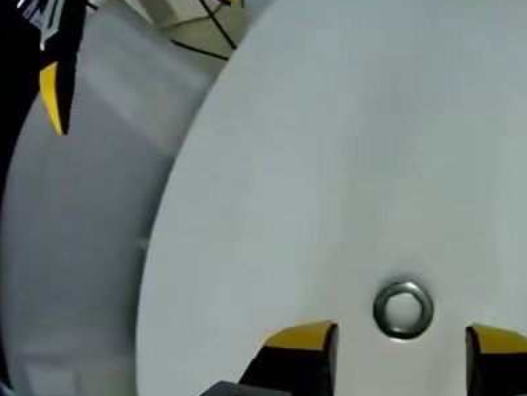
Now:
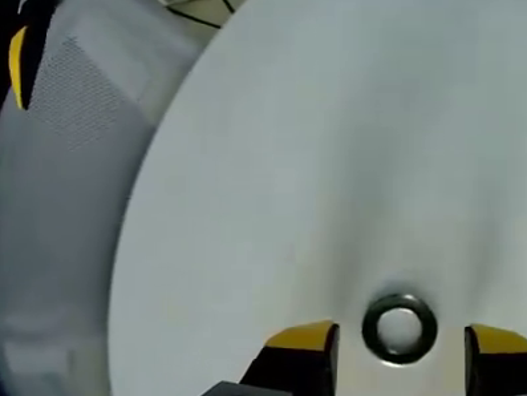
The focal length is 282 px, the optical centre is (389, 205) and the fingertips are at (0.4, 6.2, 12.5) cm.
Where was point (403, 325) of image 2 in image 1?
[405, 306]
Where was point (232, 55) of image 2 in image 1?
[240, 84]
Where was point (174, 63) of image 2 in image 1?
[185, 95]
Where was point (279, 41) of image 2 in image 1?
[282, 74]
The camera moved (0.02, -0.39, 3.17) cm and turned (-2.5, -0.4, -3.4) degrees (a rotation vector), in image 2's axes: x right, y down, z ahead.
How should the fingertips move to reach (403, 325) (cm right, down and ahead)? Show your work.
Match in image 1: (405, 306)
Lens distortion: small
With the camera's turn undone = (405, 306) rotated by (2.5, 0.4, 3.4) degrees = (401, 293)
Parallax in y = 293 - 325 = -32 px
Pixels from centre = 293 - 205 = 88 px
Depth = (focal length * move down - pixels from centre * move ahead) / parallax = (282 * (-0.39) - 88 * 3.17) / (-32) = (-109.98 - 278.96) / (-32) = -388.94 / (-32) = 12.2 cm
Right of the camera ~ 0.6 cm
Down from the camera ~ 5.5 cm
Offset = (right, down, depth) - fingertips = (0.6, 5.5, 12.2) - (0.4, 6.2, 12.5) = (0.2, -0.7, -0.3) cm
Is that point where the fingertips would close? yes
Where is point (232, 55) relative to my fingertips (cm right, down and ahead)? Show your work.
Match in image 1: (240, 84)
Lens distortion: too large to triangulate
Depth ~ 17.5 cm
Right of the camera ~ -12.4 cm
Down from the camera ~ -11.9 cm
Offset = (right, down, depth) - fingertips = (-12.4, -11.9, 17.5) - (0.4, 6.2, 12.5) = (-12.8, -18.1, 5.0) cm
Is that point where the fingertips would close? no
